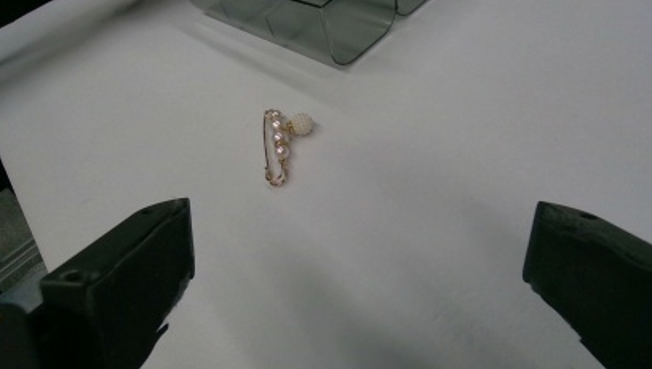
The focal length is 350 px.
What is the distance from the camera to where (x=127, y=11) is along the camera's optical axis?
367 millimetres

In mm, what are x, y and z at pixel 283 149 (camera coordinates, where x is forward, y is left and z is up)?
(185, 23, 19)

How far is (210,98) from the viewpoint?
237mm

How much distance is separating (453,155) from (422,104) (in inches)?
1.51

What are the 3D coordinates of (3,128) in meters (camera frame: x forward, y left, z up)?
(0.284, 0.268, 0.047)

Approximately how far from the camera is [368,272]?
0.461 feet

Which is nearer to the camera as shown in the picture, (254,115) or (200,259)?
(200,259)

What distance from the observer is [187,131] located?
0.221 meters

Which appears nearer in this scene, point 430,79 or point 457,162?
point 457,162

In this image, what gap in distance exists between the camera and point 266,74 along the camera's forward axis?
23.7cm

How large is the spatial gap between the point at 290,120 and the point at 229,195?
54 millimetres

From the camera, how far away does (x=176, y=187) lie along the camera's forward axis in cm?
19.5

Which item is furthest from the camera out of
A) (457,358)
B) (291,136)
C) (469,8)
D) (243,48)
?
(243,48)

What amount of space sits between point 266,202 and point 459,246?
0.300ft

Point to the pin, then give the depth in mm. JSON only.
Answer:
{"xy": [282, 144], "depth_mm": 188}

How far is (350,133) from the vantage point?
187 millimetres

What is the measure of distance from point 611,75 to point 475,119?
0.067 metres

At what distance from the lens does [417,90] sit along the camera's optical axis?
193 millimetres
